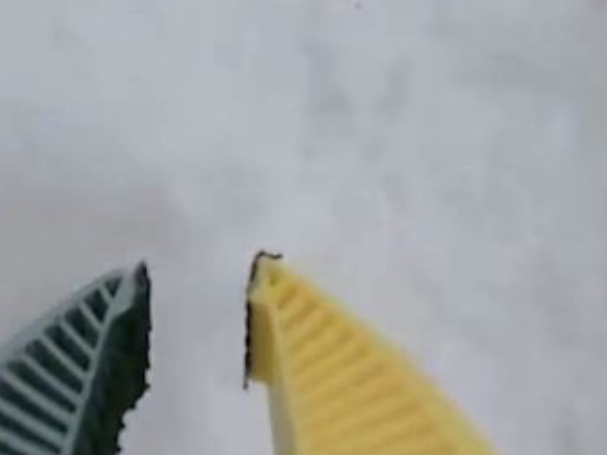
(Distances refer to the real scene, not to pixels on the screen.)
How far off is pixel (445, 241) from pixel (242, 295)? 3.7 centimeters
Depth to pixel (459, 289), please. 15.0 centimeters
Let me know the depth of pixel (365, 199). 14.8 centimeters
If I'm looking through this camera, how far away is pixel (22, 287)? 14.7 centimeters
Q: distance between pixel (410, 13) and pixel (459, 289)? 5.0 centimeters
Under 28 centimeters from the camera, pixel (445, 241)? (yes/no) yes
